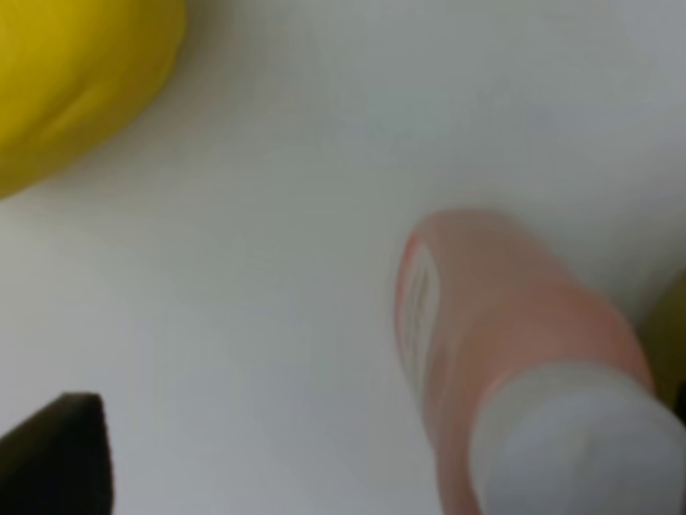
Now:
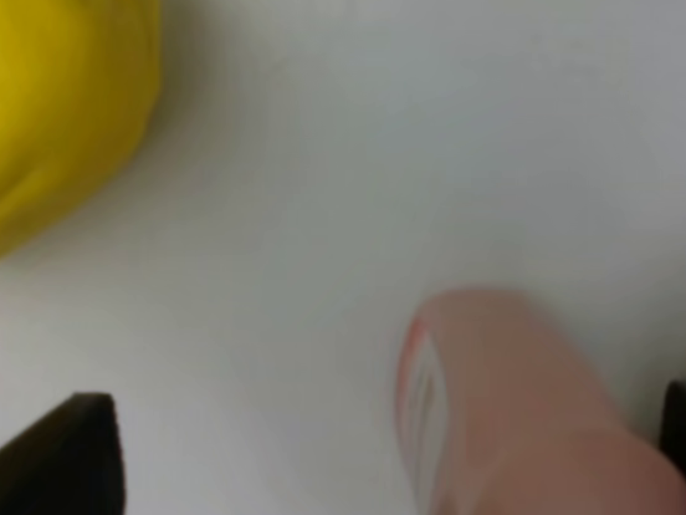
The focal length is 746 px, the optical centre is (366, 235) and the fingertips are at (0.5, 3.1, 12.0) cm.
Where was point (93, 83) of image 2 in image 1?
[135, 15]
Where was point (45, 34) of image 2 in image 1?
out of view
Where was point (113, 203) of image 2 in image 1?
[138, 136]
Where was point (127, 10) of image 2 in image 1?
out of view
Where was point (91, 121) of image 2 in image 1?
[132, 48]
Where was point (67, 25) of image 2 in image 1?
out of view
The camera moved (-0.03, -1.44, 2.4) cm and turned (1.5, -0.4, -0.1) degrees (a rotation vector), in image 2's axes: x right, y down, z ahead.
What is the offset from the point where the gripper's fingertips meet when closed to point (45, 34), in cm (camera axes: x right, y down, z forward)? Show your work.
Match in image 1: out of view, so can't triangulate
Depth ≈ 10.8 cm
Right of the camera = (x - centre x) × depth / focal length = (45 - 366) × 10.8 / 746 = -4.6 cm
Down from the camera = (y - centre y) × depth / focal length = (34 - 235) × 10.8 / 746 = -2.9 cm
Offset = (right, down, depth) - fingertips = (-4.6, -2.9, 10.8) - (0.5, 3.1, 12.0) = (-5.1, -6.0, -1.2) cm
Would closing now pinch that exact spot? no
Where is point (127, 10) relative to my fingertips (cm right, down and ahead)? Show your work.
Match in image 1: out of view, so can't triangulate
Depth ≈ 12.3 cm
Right of the camera = (x - centre x) × depth / focal length = (127 - 366) × 12.3 / 746 = -3.9 cm
Down from the camera = (y - centre y) × depth / focal length = (10 - 235) × 12.3 / 746 = -3.7 cm
Offset = (right, down, depth) - fingertips = (-3.9, -3.7, 12.3) - (0.5, 3.1, 12.0) = (-4.4, -6.8, 0.3) cm
Would closing now pinch that exact spot? no
